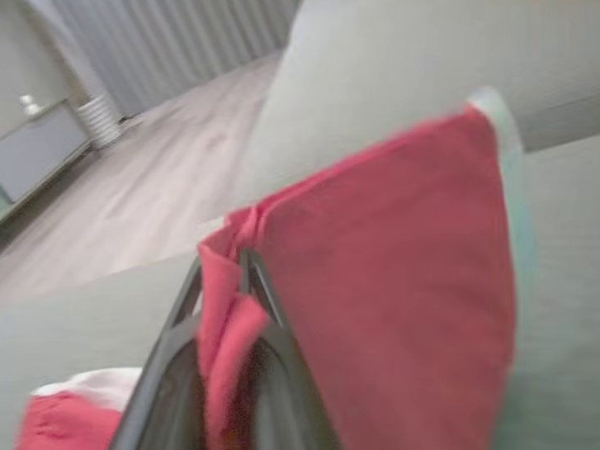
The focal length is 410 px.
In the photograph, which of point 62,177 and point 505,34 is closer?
point 505,34

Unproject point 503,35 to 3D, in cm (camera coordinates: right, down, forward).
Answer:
(25.4, -24.1, 56.6)

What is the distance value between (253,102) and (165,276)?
6.826ft

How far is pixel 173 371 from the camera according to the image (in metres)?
0.067

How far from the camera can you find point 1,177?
6.579 feet

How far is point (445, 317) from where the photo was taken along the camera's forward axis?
0.146 meters

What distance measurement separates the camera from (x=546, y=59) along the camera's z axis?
477 millimetres

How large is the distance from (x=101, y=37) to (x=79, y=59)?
0.967 ft

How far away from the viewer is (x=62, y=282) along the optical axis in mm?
1338

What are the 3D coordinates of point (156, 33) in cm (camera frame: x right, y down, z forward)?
(-124.5, -168.2, 340.7)

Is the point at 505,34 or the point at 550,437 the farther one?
the point at 505,34

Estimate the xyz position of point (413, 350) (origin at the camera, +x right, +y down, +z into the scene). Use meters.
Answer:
(0.036, 0.040, 0.139)

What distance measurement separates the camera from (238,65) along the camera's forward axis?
353.7cm

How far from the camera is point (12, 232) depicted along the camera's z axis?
85.46 inches

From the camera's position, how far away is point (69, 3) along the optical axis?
326.9cm

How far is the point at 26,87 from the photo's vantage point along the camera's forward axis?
2.644 m

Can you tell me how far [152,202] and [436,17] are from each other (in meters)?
1.257

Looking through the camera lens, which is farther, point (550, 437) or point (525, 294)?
point (525, 294)

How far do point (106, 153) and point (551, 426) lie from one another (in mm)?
3152

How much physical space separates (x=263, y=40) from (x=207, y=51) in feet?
1.633

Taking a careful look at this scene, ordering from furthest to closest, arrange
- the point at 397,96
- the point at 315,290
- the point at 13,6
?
the point at 13,6 → the point at 397,96 → the point at 315,290

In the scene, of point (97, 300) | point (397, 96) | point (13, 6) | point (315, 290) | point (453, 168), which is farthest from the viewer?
point (13, 6)
